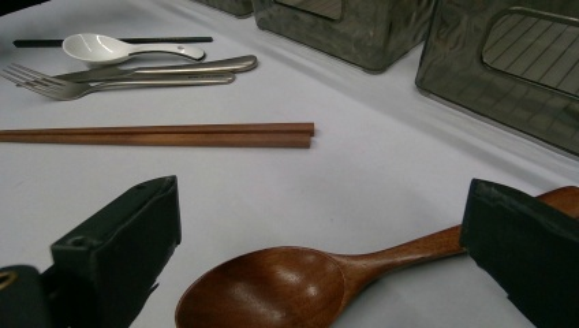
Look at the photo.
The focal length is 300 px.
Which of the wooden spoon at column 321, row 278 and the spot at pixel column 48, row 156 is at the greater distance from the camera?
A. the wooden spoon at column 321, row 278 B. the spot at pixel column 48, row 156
B
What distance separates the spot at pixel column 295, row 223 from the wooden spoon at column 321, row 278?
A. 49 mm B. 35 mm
B
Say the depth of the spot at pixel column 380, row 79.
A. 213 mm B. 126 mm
A
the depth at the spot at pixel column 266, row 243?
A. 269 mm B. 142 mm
B
